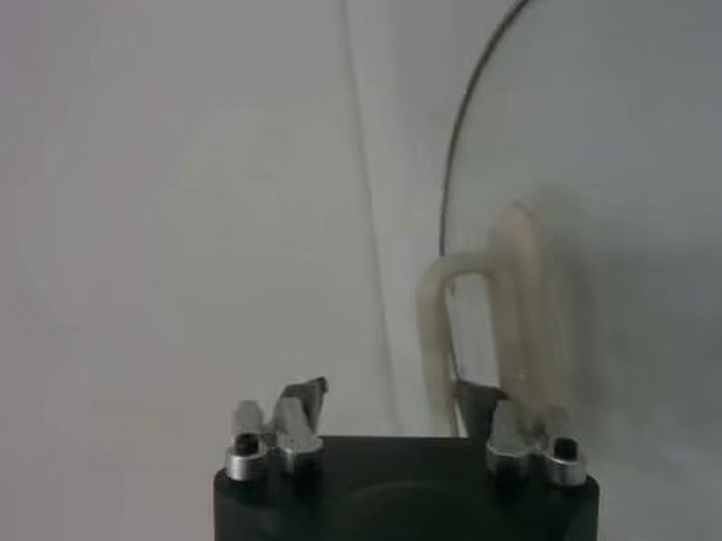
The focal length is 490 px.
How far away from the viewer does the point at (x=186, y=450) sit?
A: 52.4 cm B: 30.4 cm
A
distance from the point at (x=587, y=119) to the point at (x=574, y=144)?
1.2 cm
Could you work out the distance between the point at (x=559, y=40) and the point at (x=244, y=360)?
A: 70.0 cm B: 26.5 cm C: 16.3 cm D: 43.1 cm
D
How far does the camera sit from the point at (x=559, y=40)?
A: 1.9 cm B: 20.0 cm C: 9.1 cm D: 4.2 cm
B
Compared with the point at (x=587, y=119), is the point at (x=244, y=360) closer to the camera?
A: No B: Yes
A
